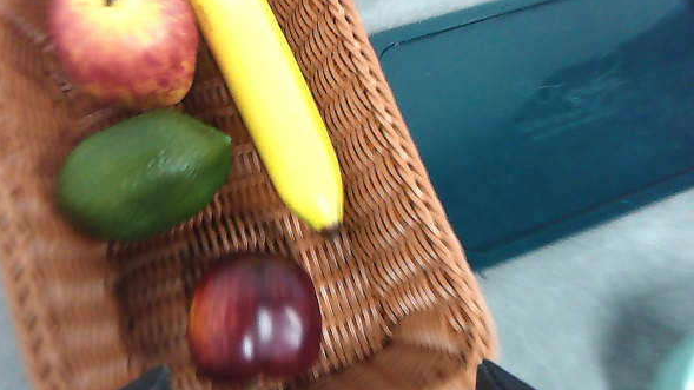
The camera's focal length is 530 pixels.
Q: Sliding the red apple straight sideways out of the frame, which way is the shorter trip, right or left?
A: left
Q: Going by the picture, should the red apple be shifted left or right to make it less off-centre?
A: right
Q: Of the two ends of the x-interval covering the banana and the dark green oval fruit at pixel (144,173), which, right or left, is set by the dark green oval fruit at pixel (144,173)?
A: left
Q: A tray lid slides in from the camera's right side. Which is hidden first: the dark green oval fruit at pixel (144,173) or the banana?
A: the banana
